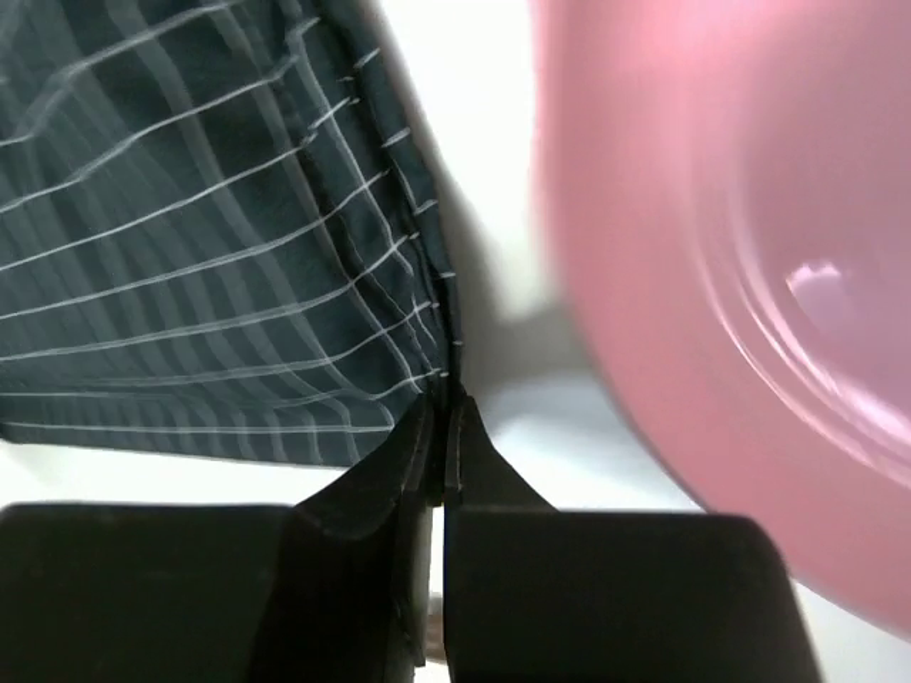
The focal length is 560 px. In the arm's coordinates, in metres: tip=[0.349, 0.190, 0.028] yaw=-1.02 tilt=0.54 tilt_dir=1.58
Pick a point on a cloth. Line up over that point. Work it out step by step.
Cloth: pixel (229, 285)
Going straight down, the gripper lands at: (467, 383)
Error right in the image ≈ -0.079 m
Error up in the image ≈ 0.015 m
Image right, in the arm's axes = (cos(yaw), sin(yaw)) = (cos(-1.02), sin(-1.02)) = (0.523, -0.852)
Image up, in the arm's axes = (-sin(yaw), cos(yaw)) = (0.852, 0.523)
Move = error right · image right + error up · image up = -0.079 · (0.523, -0.852) + 0.015 · (0.852, 0.523) = (-0.029, 0.075) m
New position = tip + move = (0.349, 0.190) + (-0.029, 0.075) = (0.320, 0.265) m
Distance to move = √((-0.029)² + 0.075²) = 0.080 m
Lined up before the move (within 0.02 m)? 0.080 ≥ 0.02, so no
